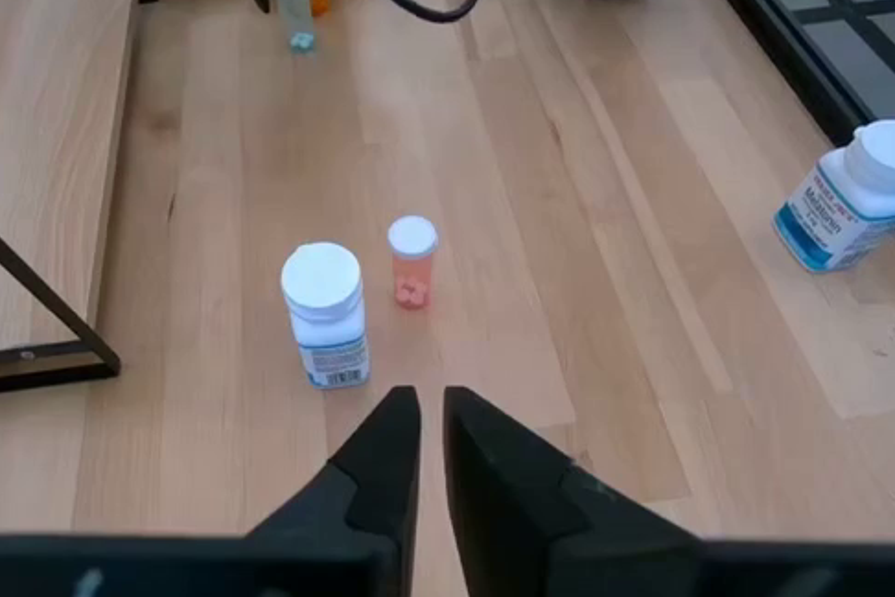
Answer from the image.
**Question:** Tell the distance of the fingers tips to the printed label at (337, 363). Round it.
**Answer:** 21 centimetres

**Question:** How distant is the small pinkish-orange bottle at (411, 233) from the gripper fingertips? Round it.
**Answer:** 23 centimetres

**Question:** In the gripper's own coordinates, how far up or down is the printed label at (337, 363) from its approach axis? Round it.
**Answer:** 8 centimetres down

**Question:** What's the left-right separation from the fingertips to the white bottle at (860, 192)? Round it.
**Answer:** 26 centimetres to the right

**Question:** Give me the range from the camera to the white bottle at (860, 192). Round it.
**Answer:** 33 centimetres

